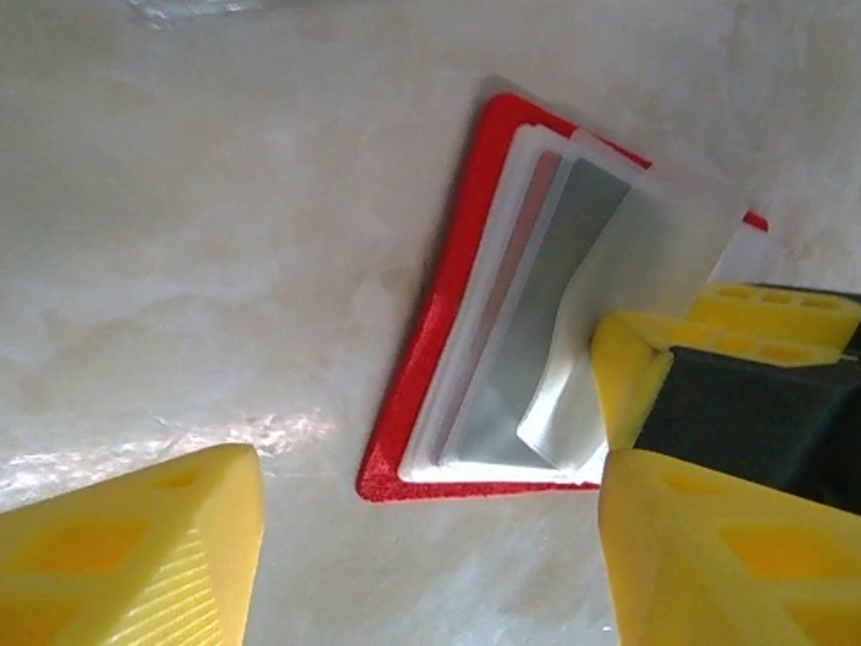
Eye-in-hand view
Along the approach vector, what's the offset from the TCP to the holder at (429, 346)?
I'd say 7.0 cm.

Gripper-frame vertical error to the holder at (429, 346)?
It's 2.8 cm down in the gripper's frame.

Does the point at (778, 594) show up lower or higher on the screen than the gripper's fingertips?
In the picture, the point at (778, 594) appears lower than the gripper's fingertips.

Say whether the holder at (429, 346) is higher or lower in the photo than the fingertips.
In the photo, the holder at (429, 346) appears higher than the fingertips.

